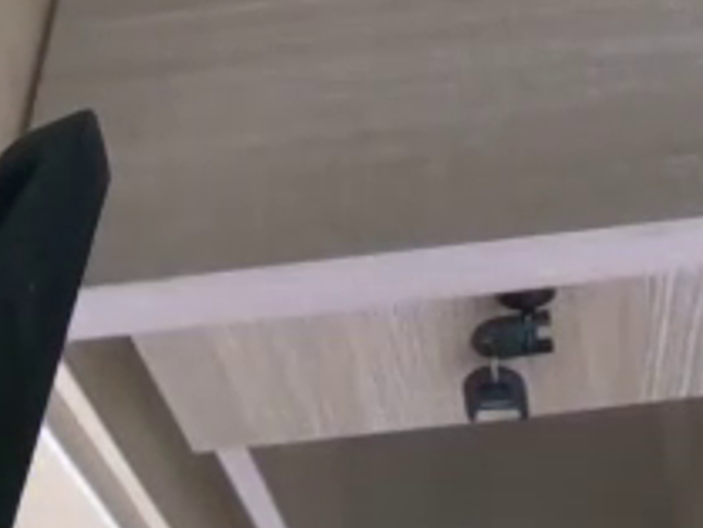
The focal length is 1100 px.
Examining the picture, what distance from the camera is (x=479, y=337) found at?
39.8 cm

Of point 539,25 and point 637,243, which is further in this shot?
point 539,25

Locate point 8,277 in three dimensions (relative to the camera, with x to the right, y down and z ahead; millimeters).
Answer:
(-32, 1, 107)

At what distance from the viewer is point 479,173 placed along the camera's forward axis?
37.5 cm

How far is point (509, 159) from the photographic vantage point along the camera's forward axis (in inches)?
14.85

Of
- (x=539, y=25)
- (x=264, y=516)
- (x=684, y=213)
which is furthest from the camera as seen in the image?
(x=264, y=516)

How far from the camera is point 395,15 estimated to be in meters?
0.43

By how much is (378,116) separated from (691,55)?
0.12 meters

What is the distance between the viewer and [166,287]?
372 millimetres

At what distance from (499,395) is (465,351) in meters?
0.02

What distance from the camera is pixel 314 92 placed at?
16.07 inches

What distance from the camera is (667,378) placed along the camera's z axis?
461mm

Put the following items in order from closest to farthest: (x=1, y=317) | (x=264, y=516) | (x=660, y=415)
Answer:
(x=1, y=317)
(x=264, y=516)
(x=660, y=415)

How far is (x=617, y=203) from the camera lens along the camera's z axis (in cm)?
36.0

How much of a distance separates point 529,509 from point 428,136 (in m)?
0.57

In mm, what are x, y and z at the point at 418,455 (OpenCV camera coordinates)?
(58, 160, 930)

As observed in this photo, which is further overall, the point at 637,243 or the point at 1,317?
the point at 637,243

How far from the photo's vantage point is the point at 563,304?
40.8cm

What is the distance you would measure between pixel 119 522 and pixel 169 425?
1.99 inches

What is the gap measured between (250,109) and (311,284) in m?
0.08

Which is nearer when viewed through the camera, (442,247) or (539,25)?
(442,247)

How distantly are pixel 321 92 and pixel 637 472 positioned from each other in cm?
59.0

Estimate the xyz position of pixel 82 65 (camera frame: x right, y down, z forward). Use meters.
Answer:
(-0.103, -0.077, 0.432)
